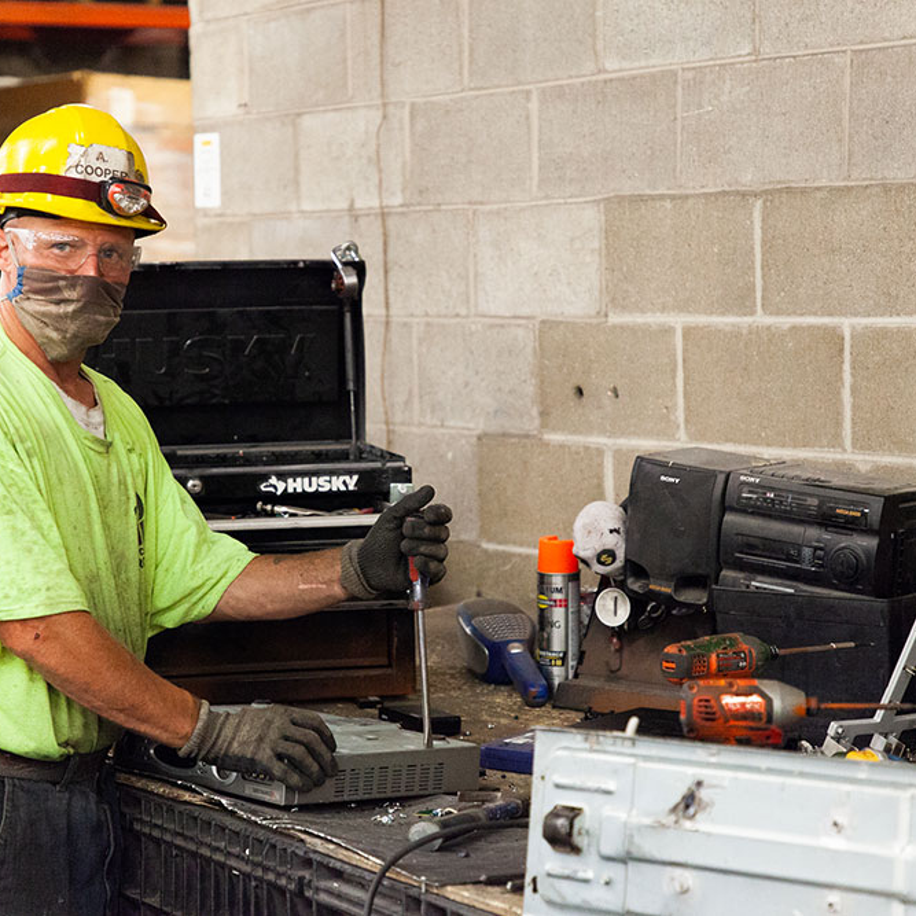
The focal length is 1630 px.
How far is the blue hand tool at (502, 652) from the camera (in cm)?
308.0
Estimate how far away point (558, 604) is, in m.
2.96
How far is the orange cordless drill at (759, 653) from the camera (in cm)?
228.9
